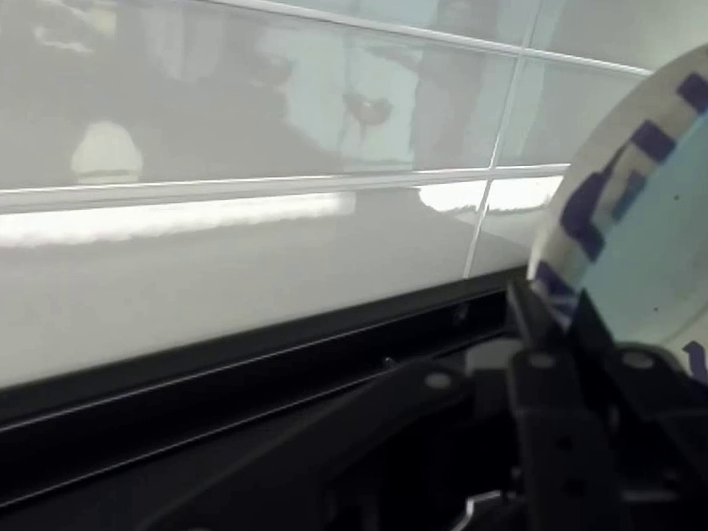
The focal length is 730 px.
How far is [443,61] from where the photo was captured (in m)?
0.503

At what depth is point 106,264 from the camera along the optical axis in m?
0.384

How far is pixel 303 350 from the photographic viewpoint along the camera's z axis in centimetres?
48.4

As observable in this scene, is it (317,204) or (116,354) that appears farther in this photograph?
(317,204)

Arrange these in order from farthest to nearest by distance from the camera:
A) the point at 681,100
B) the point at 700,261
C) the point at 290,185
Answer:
1. the point at 290,185
2. the point at 700,261
3. the point at 681,100

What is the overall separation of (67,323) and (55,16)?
0.493 ft

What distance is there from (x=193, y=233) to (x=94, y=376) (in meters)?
0.091

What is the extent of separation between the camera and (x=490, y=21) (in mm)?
522

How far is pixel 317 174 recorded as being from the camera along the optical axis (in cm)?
46.2

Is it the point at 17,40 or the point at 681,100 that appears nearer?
the point at 681,100

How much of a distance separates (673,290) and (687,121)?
106 millimetres

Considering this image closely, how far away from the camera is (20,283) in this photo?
1.172ft

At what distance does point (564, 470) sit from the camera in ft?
0.296

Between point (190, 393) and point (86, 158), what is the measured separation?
147 mm

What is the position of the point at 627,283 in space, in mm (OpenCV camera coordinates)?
(80, 5, 208)

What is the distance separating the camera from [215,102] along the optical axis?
390 millimetres

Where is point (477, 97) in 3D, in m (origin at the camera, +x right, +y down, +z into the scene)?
(0.094, -0.127, 0.546)

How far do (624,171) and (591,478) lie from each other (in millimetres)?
62

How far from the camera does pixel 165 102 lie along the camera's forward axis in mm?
370

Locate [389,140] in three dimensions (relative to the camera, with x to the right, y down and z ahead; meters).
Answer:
(0.025, -0.085, 0.498)

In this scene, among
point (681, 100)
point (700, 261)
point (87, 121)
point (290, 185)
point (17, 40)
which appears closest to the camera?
point (681, 100)

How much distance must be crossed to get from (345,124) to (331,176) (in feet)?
0.112
